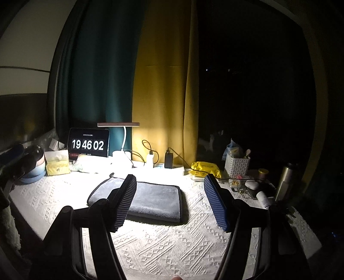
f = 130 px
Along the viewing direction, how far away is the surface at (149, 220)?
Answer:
approx. 0.318m
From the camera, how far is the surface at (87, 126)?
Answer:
approx. 0.665m
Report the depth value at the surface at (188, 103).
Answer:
approx. 0.552m
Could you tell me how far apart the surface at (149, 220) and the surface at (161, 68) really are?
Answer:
approx. 0.580m
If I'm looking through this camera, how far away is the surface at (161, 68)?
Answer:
approx. 0.525m
